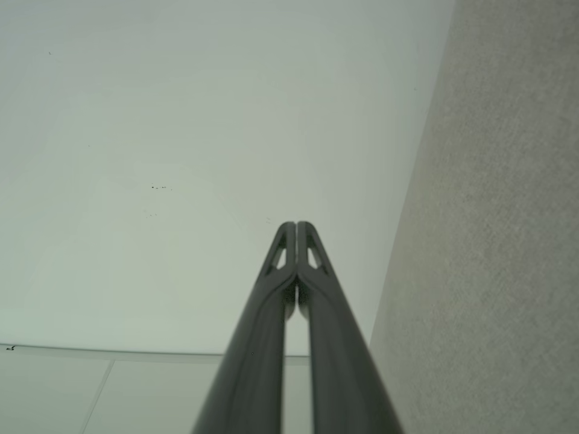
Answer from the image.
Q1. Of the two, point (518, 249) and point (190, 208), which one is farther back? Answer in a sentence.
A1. Point (190, 208) is the farther one.

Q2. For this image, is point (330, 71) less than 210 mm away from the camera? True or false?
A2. false

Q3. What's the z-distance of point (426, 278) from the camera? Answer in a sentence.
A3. Point (426, 278) sits about 322 mm away.

